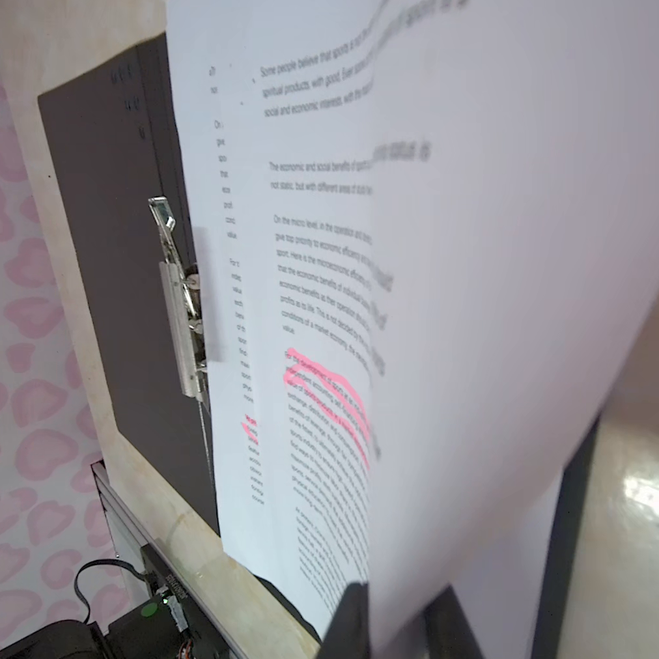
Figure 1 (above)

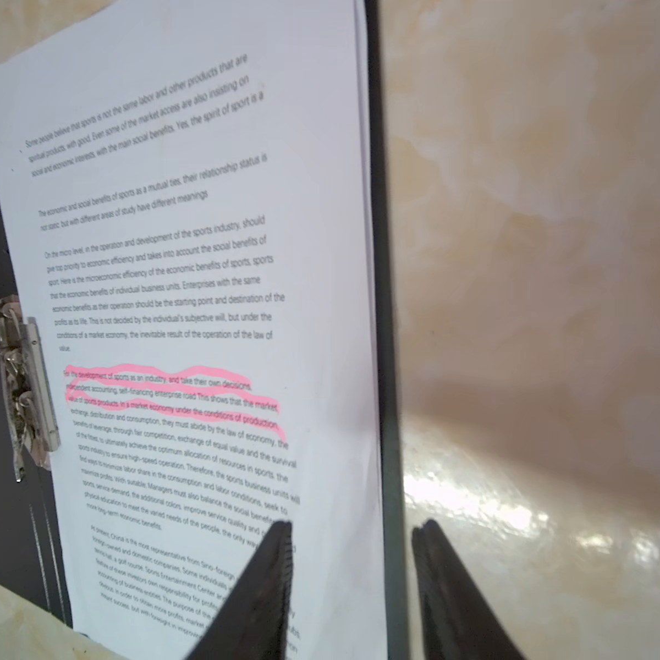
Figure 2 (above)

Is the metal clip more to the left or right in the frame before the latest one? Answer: left
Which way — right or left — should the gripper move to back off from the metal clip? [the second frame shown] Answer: right
